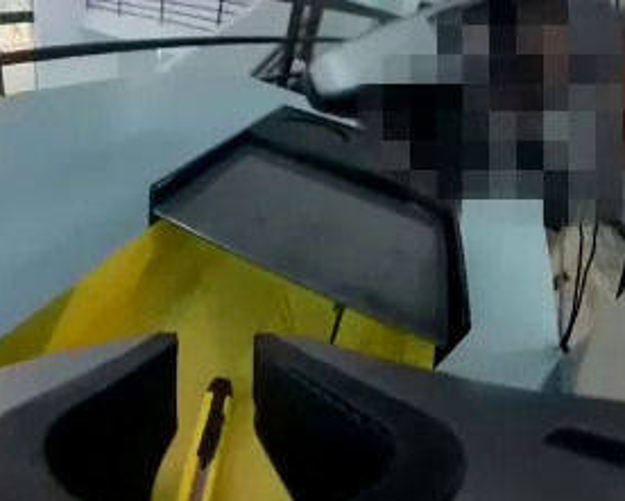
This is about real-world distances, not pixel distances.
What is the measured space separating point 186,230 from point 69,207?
0.166m

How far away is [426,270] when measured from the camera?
240 millimetres

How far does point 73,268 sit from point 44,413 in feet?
0.732

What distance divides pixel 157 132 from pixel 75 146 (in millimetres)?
122

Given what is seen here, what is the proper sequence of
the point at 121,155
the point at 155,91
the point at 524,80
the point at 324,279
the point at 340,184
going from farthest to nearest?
the point at 155,91, the point at 121,155, the point at 340,184, the point at 324,279, the point at 524,80

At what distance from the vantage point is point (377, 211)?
0.919ft

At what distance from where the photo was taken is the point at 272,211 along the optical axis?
0.246 meters

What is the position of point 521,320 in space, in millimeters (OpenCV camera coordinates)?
(205, 73, 334)

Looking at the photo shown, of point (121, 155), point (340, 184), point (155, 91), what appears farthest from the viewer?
point (155, 91)

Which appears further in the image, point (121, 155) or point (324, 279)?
point (121, 155)

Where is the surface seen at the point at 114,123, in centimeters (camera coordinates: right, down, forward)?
(-29.1, -18.5, 42.6)

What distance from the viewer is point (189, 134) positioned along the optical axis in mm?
452

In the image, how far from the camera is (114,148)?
14.68 inches

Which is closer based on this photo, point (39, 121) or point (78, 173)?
point (78, 173)

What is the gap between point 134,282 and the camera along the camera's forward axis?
0.205m

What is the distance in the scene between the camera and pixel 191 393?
18.9cm

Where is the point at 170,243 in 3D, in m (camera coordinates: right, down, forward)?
(-0.098, -0.003, 0.227)

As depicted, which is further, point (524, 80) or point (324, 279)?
point (324, 279)

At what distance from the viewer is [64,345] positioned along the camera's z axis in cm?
15.9

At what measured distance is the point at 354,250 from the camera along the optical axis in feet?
0.775

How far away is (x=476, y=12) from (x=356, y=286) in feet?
0.506

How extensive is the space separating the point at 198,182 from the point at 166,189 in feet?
0.111

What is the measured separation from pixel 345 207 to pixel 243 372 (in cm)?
14.4
